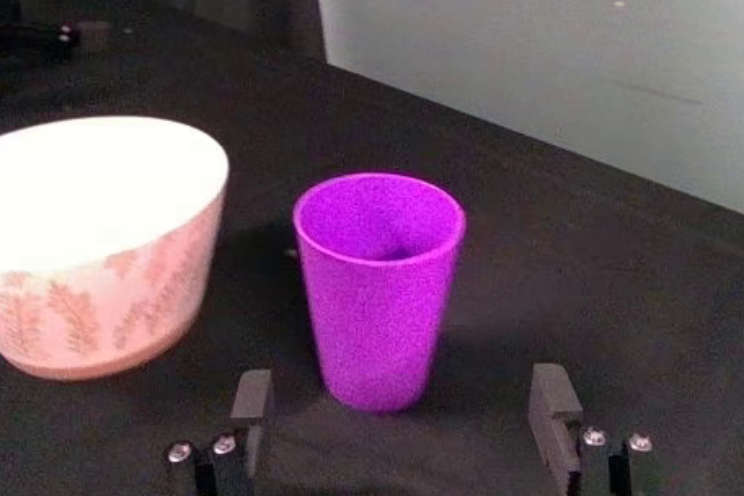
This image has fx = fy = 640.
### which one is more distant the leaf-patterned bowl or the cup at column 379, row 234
the leaf-patterned bowl

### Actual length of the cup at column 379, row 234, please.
approx. 9.9 cm

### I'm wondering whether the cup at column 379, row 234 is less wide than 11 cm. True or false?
true

